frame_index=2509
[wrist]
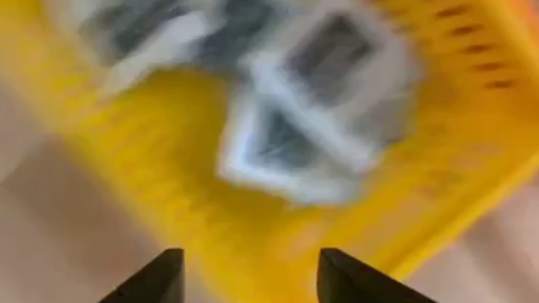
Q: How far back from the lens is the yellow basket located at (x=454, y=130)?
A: Roughly 17.6cm
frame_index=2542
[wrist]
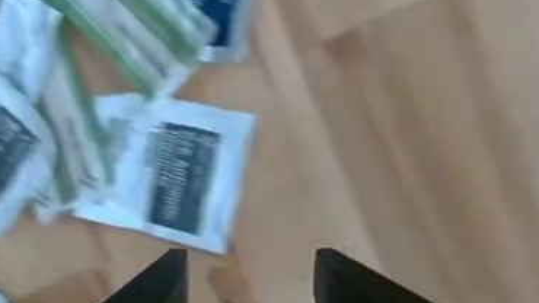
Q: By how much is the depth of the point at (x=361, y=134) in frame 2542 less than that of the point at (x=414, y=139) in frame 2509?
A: 2.5cm
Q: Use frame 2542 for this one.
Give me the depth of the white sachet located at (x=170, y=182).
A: Roughly 16.3cm
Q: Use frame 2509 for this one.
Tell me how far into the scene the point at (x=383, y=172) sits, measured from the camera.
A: Roughly 18.2cm
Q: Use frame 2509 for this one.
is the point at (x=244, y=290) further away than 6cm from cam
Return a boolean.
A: True
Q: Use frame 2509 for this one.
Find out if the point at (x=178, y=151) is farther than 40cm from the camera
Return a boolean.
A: False
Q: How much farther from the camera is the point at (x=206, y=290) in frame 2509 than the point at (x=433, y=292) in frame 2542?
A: 3.1cm
